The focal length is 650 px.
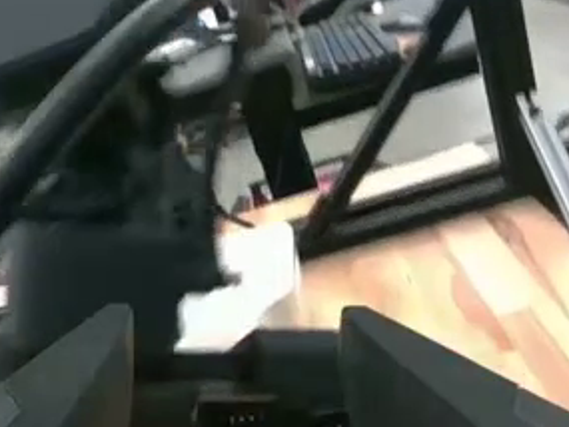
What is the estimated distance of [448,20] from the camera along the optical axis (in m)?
0.643

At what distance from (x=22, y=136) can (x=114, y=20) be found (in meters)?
0.041

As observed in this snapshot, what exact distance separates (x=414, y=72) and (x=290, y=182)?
52.6 centimetres

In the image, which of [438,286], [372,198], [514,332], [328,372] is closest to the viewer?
[328,372]

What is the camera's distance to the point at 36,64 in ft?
0.558

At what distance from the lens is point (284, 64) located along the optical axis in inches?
43.40

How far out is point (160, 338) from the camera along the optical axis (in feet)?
0.626

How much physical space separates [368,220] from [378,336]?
2.109 ft

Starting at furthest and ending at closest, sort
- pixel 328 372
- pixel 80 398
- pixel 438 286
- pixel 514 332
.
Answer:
pixel 438 286 > pixel 514 332 > pixel 328 372 > pixel 80 398

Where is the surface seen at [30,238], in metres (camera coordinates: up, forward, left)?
(-0.008, 0.190, 0.078)

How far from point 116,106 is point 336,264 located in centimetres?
52.8

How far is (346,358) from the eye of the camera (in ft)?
0.340

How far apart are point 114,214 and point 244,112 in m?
0.942

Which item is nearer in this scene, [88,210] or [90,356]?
[90,356]

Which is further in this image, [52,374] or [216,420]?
[216,420]

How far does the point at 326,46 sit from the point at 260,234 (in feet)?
2.159

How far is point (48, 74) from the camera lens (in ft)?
0.566

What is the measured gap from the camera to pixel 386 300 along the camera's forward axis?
622 millimetres

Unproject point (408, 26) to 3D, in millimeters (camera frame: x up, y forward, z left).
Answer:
(333, 1204, -214)

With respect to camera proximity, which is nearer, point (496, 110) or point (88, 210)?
point (88, 210)

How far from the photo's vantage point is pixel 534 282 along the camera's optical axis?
0.585m

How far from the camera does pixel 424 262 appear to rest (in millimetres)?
661

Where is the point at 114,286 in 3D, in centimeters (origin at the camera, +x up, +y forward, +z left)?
(-2.2, 19.1, 5.2)
